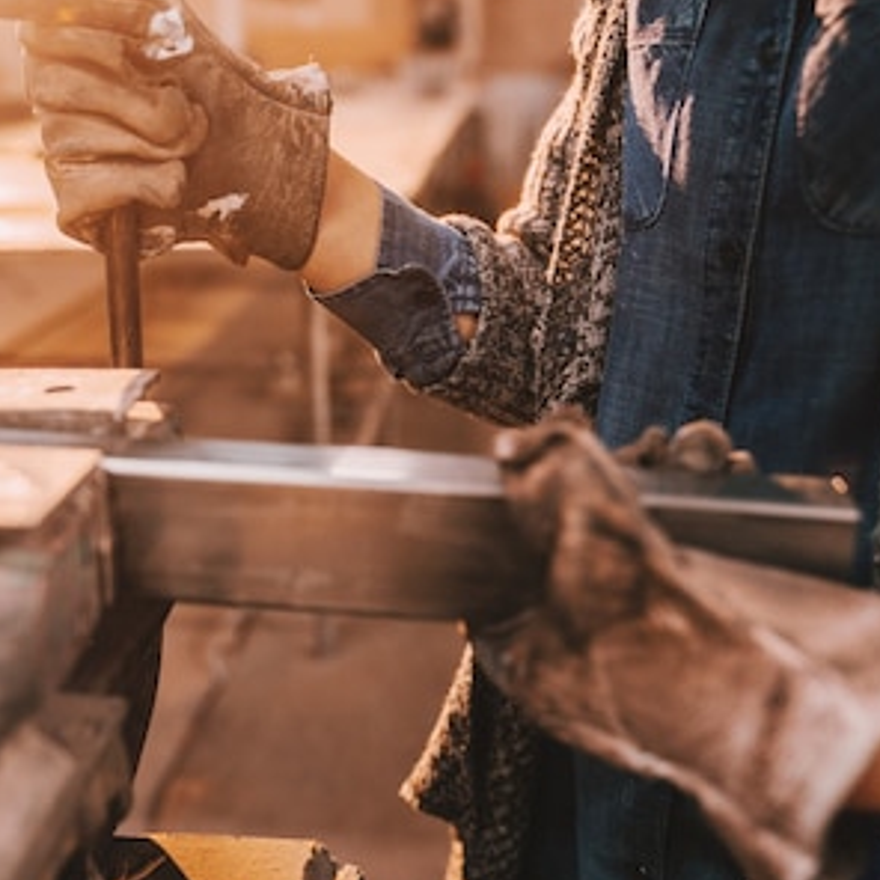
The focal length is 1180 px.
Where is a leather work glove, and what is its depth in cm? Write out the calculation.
Location: (709, 658)
Edges: (500, 468), (863, 765)
Size in pixels = √((863 - 500)² + (765 - 468)²) = 469 px
Physical size ≈ 18.8 cm
Depth = focal length · physical size / size in pixels = 1180 · 18.8 / 469 = 47.3 cm
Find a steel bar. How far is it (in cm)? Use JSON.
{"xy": [343, 518], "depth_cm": 53.8}
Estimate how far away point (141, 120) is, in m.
0.72
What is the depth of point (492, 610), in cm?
53.2
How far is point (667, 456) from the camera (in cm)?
56.0
